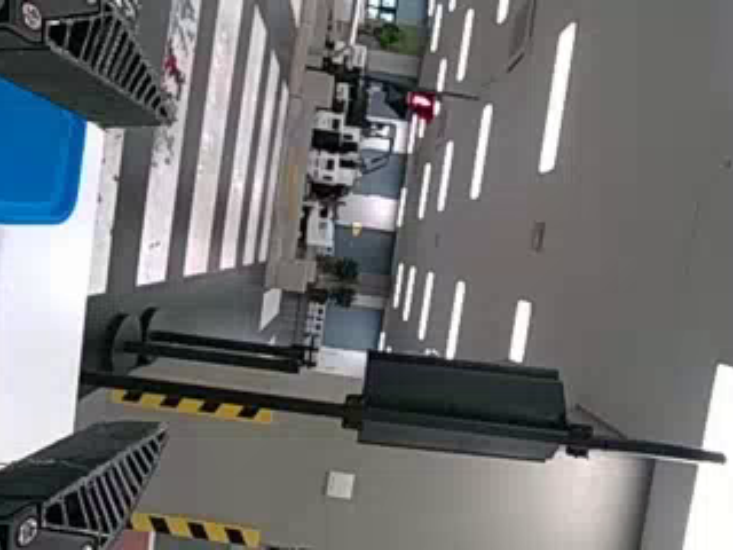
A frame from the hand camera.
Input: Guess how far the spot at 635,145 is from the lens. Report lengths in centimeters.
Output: Around 294.1 cm
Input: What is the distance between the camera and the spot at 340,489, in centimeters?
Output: Around 231.0 cm
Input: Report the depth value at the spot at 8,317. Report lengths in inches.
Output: Around 16.1 in
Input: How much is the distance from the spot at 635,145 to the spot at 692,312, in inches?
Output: Around 44.8 in
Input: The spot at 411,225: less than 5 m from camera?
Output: Nope
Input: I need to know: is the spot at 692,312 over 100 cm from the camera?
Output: Yep
